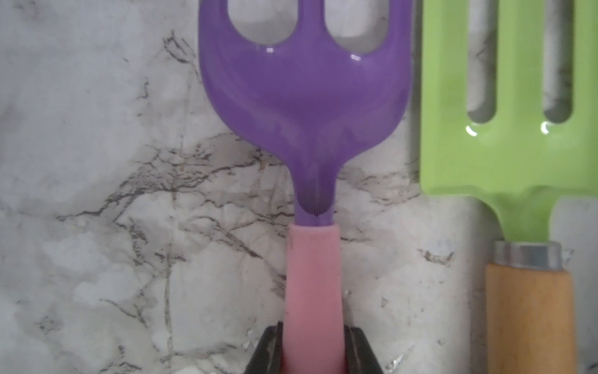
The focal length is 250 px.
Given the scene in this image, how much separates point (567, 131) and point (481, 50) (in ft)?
0.138

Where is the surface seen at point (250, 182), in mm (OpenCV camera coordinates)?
(-19, -1, 98)

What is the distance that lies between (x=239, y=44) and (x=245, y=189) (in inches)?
1.96

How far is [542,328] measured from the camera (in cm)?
7.2

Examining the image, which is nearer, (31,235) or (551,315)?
(551,315)

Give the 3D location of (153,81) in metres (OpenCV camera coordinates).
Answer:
(-0.057, -0.038, 0.101)

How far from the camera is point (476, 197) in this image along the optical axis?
0.288 ft

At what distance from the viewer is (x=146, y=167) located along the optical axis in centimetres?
10.1

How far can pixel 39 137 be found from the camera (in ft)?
0.341

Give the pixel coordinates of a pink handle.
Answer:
(314, 304)

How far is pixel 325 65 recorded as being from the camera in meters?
0.090

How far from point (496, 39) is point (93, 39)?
0.155m

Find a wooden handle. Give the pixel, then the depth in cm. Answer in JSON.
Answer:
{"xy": [531, 333], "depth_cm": 7.3}

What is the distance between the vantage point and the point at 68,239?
4.06 inches

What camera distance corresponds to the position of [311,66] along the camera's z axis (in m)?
0.090

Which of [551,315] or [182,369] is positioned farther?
[182,369]

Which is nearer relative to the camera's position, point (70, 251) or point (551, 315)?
point (551, 315)

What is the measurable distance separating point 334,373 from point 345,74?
0.092m

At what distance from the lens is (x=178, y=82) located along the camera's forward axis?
10.0 centimetres
